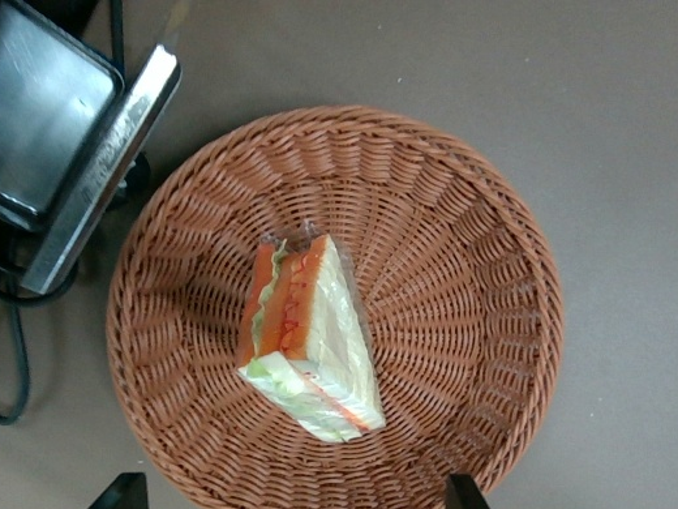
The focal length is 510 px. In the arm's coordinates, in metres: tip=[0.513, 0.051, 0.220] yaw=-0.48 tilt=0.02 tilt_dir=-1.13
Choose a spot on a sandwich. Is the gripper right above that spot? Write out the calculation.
Sandwich: pixel (309, 339)
Where the gripper would land: (310, 386)
Gap right in the picture ≈ 0.000 m
Gap up in the picture ≈ 0.027 m
Picture right, in the arm's axes = (cos(yaw), sin(yaw)) = (cos(-0.48), sin(-0.48)) = (0.887, -0.462)
Picture up, in the arm's axes = (-sin(yaw), cos(yaw)) = (0.462, 0.887)
Move = gap right × picture right + gap up × picture up = 0.000 × (0.887, -0.462) + 0.027 × (0.462, 0.887) = (0.012, 0.024) m
New position = tip + move = (0.513, 0.051) + (0.012, 0.024) = (0.525, 0.075) m
Length of the move = √(0.012² + 0.024²) = 0.027 m
Lined up (within 0.02 m)? 0.027 ≥ 0.02, so no
